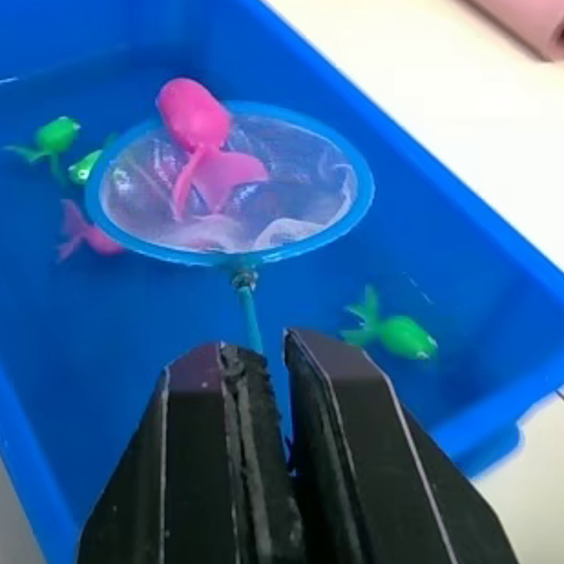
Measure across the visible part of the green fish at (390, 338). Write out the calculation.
Physical size: about 3.2 cm
Edges: (350, 306), (414, 358)
Size in the image = sqrt((414 - 350)^2 + (358 - 306)^2) = 82 px
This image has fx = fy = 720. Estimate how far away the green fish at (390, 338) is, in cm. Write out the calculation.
Distance from the camera = focal length * physical size / size in the image = 720 * 3.2 / 82 = 28.1 cm
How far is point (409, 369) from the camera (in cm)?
28.1
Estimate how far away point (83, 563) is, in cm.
6.1
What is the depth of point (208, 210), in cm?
19.8
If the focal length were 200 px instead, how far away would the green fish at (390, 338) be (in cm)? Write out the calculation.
Distance from the camera = focal length * physical size / size in the image = 200 * 3.2 / 82 = 7.8 cm
